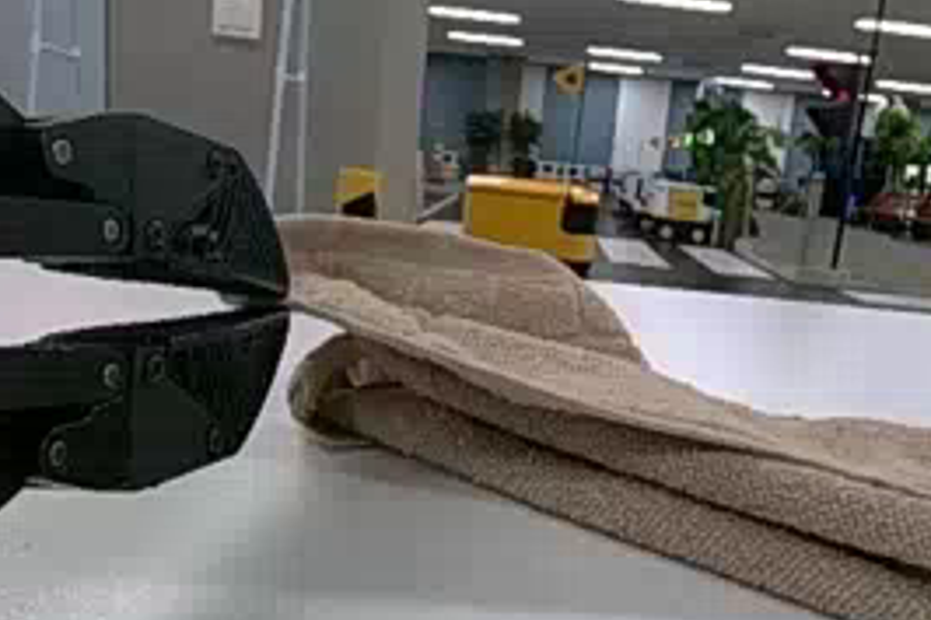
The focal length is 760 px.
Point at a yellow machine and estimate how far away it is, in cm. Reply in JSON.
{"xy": [523, 211], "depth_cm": 403.2}
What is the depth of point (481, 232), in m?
4.072
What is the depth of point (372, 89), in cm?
197.0
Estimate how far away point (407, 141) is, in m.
2.476
